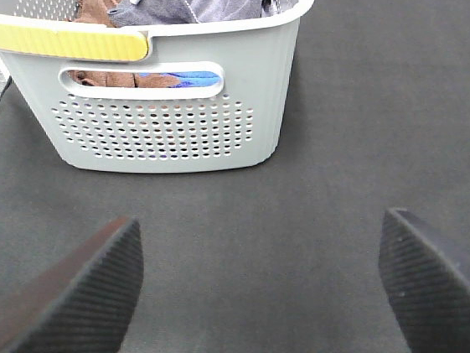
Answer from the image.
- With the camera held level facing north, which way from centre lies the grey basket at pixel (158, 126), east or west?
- West.
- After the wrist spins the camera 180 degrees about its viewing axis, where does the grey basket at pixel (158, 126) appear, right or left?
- Right.
